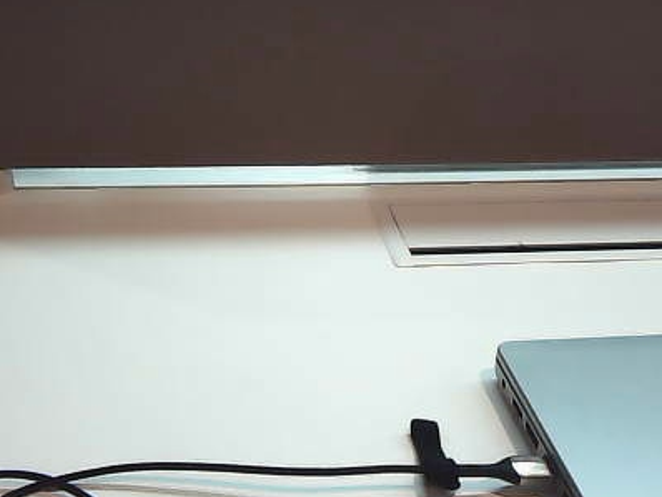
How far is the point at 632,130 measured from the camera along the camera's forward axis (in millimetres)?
650

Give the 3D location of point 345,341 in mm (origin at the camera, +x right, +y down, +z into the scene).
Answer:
(8, 54, 433)

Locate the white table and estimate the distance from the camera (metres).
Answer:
[118,329], 0.438 metres

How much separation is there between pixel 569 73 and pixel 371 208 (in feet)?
0.640

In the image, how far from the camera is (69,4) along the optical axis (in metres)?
0.545

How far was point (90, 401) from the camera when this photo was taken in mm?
379

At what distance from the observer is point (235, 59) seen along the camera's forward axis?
1.899ft

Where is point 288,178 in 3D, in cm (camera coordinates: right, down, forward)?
(-3.7, -6.1, 65.4)

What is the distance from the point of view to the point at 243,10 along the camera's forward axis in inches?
22.06

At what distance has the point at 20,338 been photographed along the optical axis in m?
0.427

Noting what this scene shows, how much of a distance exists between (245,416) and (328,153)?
12.12 inches

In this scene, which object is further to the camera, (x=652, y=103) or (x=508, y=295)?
(x=652, y=103)

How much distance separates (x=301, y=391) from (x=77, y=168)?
13.54 inches

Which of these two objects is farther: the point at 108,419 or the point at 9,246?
the point at 9,246

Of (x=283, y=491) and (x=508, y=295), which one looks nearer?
(x=283, y=491)

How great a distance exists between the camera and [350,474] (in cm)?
33.4

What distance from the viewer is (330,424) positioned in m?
0.367

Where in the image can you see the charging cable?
(285, 472)

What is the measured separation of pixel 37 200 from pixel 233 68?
0.621 ft
